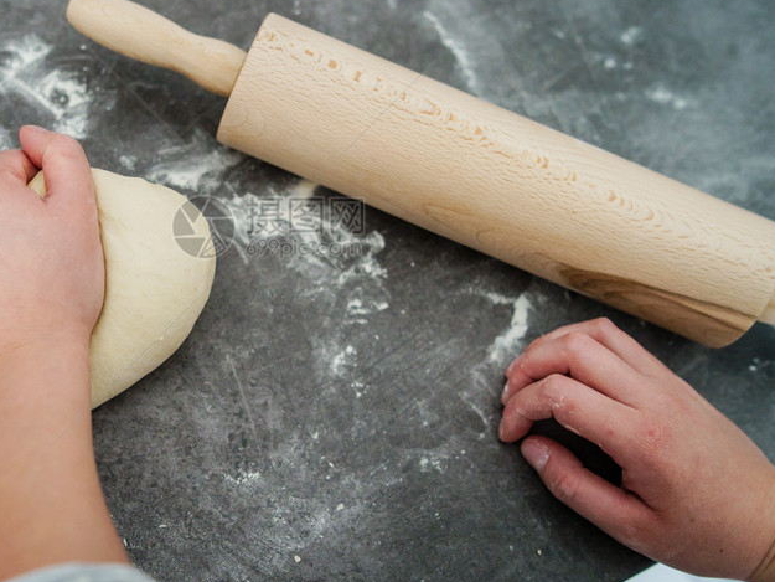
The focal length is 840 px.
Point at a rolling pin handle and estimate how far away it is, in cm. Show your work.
Position in the image: (155, 40)
Edge pixels: (70, 4), (238, 75)
Size in the image = sqrt((238 - 70)^2 + (75 - 4)^2) = 182 px
True size: about 8.0 cm
Depth = focal length * true size / size in the image = 840 * 8.0 / 182 = 36.9 cm
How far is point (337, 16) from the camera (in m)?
0.446
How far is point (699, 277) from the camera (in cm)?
36.3
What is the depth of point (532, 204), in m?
0.357
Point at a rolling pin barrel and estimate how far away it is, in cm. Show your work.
Position in the image: (505, 184)
Edge pixels: (242, 75), (773, 293)
Size in the image = sqrt((773 - 242)^2 + (293 - 75)^2) = 574 px
True size: about 24.6 cm
Depth = focal length * true size / size in the image = 840 * 24.6 / 574 = 36.0 cm
